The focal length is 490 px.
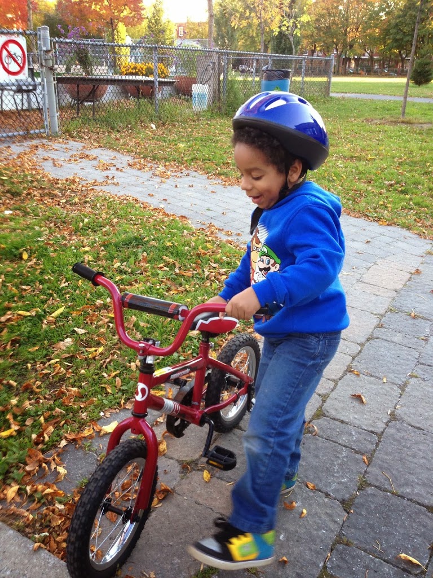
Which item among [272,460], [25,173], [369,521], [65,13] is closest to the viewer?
[272,460]

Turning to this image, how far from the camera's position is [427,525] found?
2.25 metres

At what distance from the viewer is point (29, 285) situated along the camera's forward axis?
4.15 metres

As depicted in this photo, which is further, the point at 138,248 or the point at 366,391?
the point at 138,248

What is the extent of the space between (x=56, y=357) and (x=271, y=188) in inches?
86.0

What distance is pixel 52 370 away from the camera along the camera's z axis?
128 inches

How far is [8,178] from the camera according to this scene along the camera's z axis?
249 inches

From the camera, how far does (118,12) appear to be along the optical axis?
78.6 ft

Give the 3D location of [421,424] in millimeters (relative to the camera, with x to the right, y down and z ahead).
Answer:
(1239, 817, 2961)

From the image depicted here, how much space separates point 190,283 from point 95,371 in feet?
4.76

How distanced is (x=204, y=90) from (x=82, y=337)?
12772 mm

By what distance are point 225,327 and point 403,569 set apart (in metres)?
1.27

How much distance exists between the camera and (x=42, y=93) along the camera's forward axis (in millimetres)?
9766

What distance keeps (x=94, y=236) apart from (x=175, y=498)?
3381 millimetres

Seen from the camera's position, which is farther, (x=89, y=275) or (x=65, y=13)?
(x=65, y=13)

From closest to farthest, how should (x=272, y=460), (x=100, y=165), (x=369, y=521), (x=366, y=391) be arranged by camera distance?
(x=272, y=460) → (x=369, y=521) → (x=366, y=391) → (x=100, y=165)

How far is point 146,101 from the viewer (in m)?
12.9

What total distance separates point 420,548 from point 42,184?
6.01 metres

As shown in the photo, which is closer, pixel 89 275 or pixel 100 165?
pixel 89 275

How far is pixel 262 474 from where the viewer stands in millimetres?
1858

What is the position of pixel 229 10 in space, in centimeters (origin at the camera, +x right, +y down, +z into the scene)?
(122, -2671, 4700)

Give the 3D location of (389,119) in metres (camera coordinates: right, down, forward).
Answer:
(5.59, -5.47, 15.85)

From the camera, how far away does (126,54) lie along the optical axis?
42.5 ft
